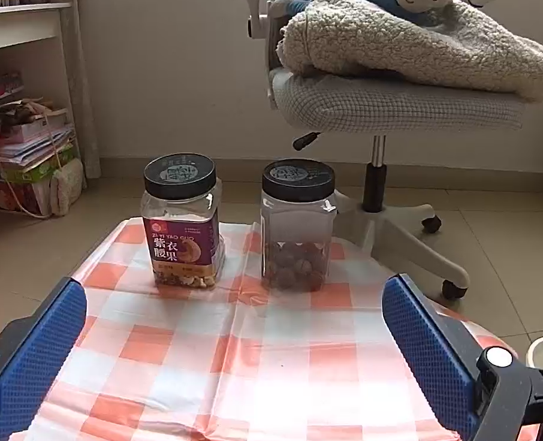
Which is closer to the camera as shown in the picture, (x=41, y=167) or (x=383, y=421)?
(x=383, y=421)

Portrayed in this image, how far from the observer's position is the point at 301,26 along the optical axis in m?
0.488

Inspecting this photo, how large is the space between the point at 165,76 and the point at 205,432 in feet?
3.985

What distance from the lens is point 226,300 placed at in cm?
48.6

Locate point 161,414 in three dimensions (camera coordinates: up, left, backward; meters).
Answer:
(-0.203, 0.107, -0.332)

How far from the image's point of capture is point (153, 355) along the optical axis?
0.400m

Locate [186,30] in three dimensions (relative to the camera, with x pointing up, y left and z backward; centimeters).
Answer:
(66.1, 28.8, -114.2)

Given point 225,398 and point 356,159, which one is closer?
point 225,398

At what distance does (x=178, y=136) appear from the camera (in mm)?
1350

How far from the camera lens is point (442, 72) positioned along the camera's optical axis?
1.636 ft

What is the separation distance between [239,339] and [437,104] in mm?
430

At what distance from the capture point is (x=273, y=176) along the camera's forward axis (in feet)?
1.499

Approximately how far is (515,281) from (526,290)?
47mm

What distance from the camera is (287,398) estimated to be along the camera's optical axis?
35.8 cm

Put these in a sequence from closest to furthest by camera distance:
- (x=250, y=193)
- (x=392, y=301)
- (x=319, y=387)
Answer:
(x=392, y=301), (x=319, y=387), (x=250, y=193)

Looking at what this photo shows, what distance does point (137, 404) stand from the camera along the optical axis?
13.38 inches

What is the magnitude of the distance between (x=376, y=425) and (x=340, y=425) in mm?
36

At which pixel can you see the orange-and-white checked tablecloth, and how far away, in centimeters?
(243, 411), 34.3 centimeters
